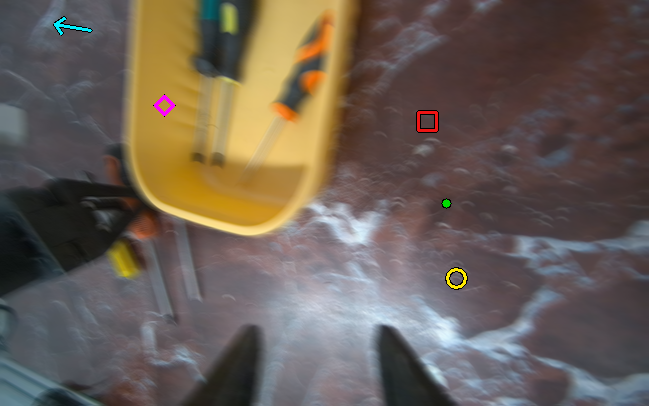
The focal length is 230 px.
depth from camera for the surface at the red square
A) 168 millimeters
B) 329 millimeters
A)
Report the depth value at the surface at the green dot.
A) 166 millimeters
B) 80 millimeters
A)
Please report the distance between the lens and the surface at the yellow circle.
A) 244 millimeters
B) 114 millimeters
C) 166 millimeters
C)
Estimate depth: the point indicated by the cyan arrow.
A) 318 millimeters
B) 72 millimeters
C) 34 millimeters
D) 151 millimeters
A)
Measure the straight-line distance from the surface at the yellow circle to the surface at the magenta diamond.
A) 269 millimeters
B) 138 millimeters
A)
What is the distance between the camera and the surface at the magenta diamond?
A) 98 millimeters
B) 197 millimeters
B)
